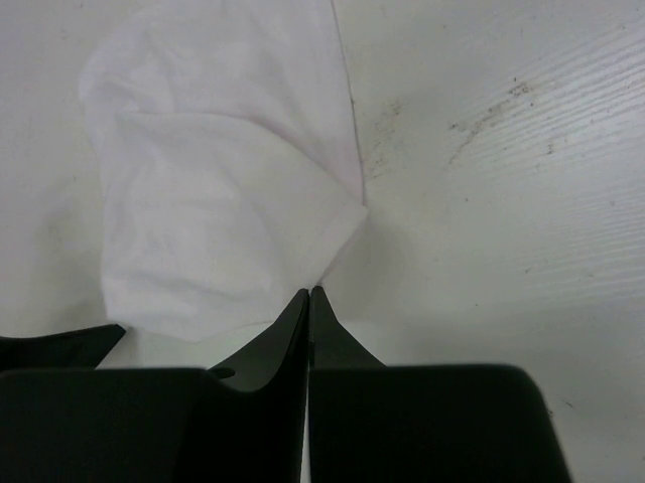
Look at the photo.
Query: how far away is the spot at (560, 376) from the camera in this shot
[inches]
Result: Approx. 7.7in
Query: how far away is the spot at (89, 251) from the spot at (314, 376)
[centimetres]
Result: Approx. 44.8cm
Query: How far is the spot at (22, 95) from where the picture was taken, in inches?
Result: Approx. 18.4in
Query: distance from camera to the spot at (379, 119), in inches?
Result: Approx. 9.4in
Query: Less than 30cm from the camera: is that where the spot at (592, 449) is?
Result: Yes
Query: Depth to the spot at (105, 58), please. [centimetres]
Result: Approx. 35.5cm
